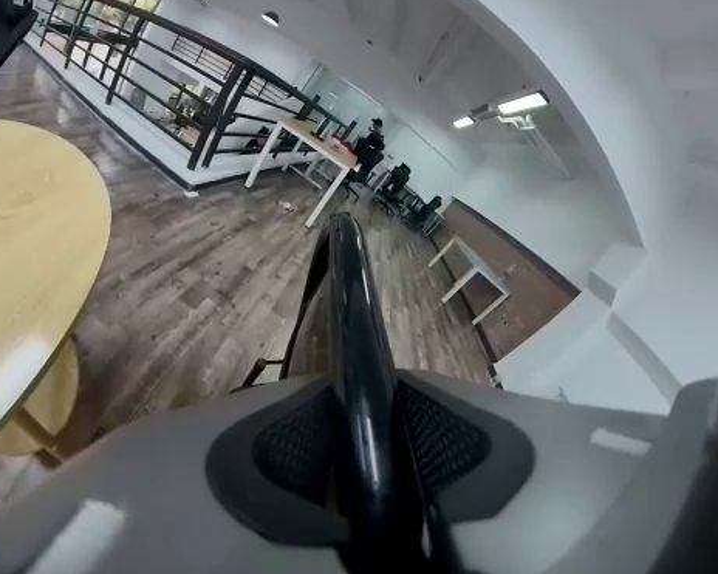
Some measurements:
### depth from camera for point x=369, y=166
In feet, please. Just the number.
11.9

### Tell me the distance from the viewpoint to point x=491, y=95. In feet, please. Just the number.
10.6

### Need to know if point x=525, y=240 is further from the camera than point x=228, y=118. Reply YES or NO.
YES.

